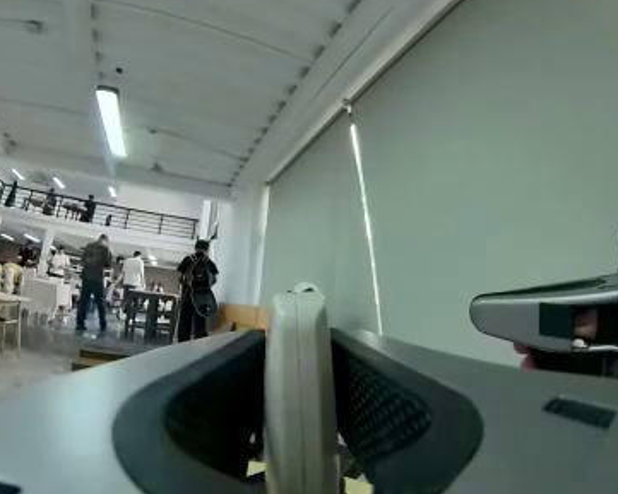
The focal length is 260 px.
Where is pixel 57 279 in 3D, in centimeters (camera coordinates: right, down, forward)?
(-467.8, 79.9, 368.9)

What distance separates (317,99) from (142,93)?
80.90 inches

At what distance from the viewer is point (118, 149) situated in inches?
103.90

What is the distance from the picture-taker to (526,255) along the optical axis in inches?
40.68

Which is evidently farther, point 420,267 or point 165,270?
point 165,270

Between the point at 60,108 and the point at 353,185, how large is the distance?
151.71 inches

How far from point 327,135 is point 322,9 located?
129.3 centimetres

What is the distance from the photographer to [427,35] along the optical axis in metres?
1.575

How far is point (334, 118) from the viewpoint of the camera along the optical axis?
2540 millimetres

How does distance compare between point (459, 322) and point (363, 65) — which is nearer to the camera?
point (459, 322)

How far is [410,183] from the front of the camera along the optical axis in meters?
1.684

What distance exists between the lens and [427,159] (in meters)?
1.578

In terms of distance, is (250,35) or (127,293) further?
(127,293)

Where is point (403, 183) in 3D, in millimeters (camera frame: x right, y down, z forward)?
(673, -437, 1742)

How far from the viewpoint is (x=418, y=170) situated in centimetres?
163.3

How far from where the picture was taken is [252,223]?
3.738 m

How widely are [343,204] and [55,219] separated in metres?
5.392
